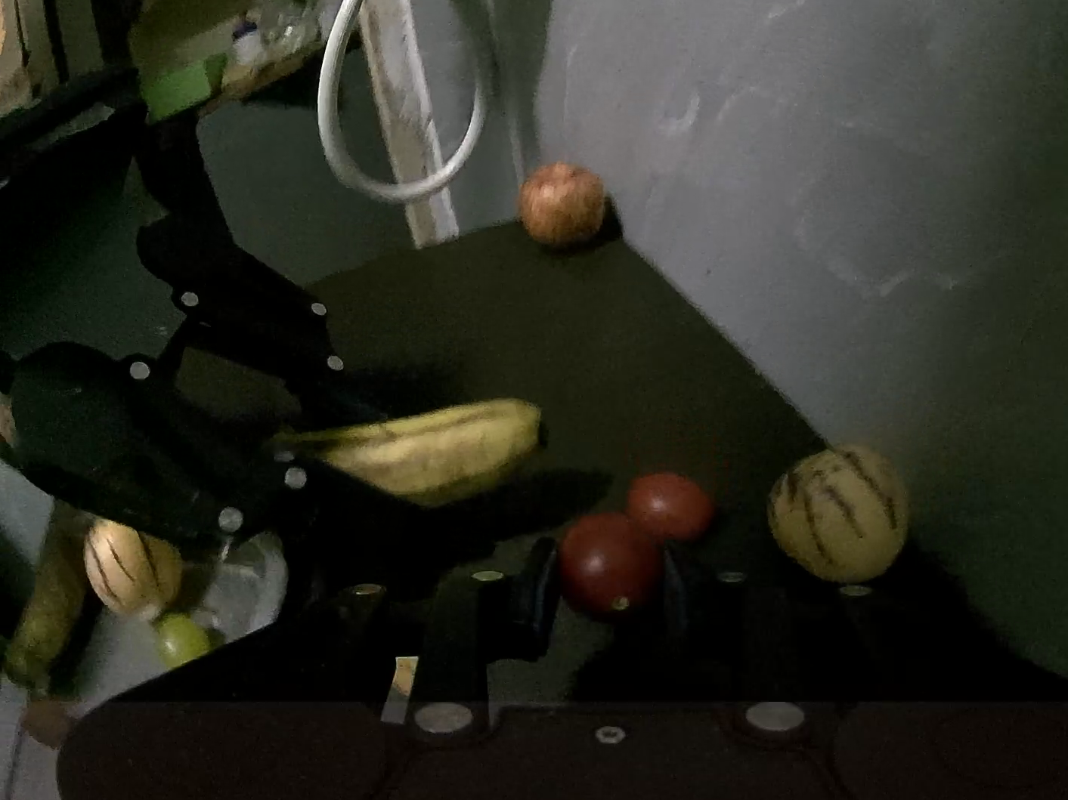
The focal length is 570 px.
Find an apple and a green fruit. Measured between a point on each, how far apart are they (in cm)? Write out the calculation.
Apple: at (563, 202), depth ≈ 36.9 cm
Green fruit: at (181, 639), depth ≈ 17.5 cm
Offset in the image plane ≈ 28.5 cm
Depth offset = 36.9 - 17.5 = 19.4 cm
Total distance = √(offset in the image plane² + depth offset²) = √(28.5² + 19.4²) = 34.5 cm
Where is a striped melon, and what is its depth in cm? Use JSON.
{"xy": [839, 514], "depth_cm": 17.3}
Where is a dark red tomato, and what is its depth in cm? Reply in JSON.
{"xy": [608, 563], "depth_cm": 12.6}
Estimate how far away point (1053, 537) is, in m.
0.141
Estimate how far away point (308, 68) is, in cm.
75.2
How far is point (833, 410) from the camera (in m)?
0.246
